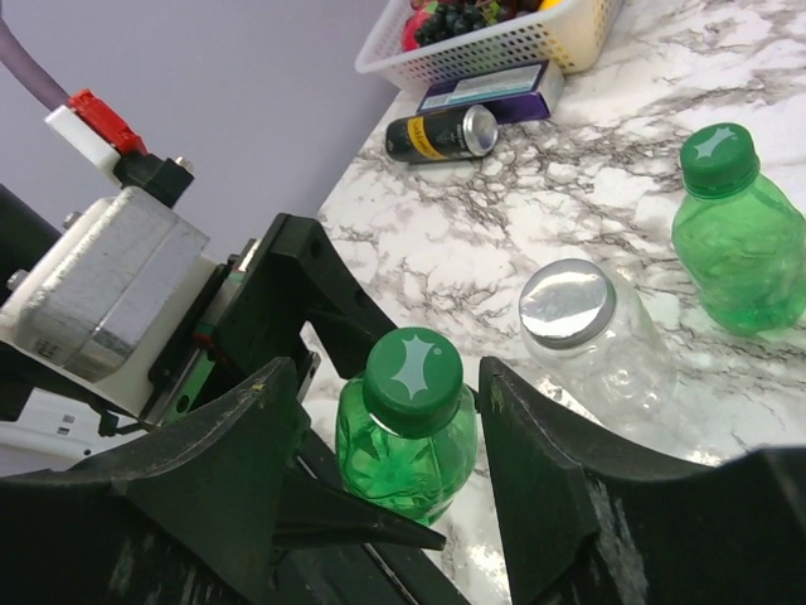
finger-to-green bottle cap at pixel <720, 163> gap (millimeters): 186
